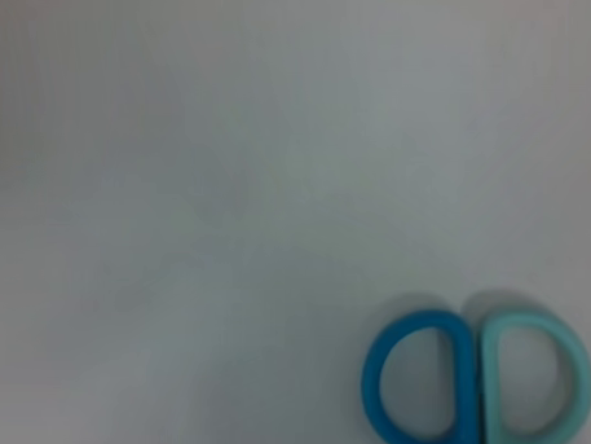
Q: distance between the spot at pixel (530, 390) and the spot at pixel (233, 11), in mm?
116 millimeters
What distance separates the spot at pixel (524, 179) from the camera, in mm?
189 millimeters
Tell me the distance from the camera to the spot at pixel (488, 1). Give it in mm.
193 millimeters
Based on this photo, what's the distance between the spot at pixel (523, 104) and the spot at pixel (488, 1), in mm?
26 millimeters
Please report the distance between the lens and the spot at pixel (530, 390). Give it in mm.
185 millimeters
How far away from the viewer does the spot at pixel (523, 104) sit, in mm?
190 millimeters
